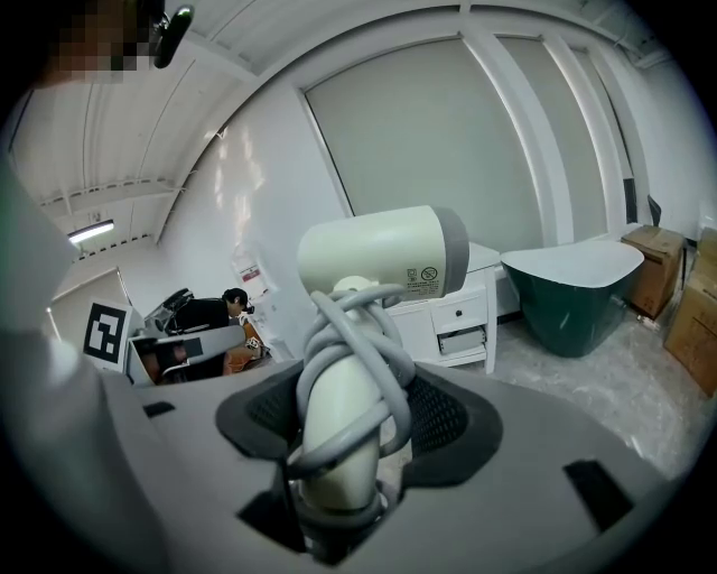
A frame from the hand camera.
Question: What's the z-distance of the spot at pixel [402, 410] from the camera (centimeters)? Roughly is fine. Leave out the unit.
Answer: 6

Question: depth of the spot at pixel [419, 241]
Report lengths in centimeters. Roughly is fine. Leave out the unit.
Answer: 10

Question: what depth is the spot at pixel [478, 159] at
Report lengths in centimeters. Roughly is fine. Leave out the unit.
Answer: 94

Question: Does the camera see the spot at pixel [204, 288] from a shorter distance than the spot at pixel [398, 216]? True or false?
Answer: False

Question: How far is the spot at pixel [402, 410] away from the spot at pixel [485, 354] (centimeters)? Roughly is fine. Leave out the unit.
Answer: 115

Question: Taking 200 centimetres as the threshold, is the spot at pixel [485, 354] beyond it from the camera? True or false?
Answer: False

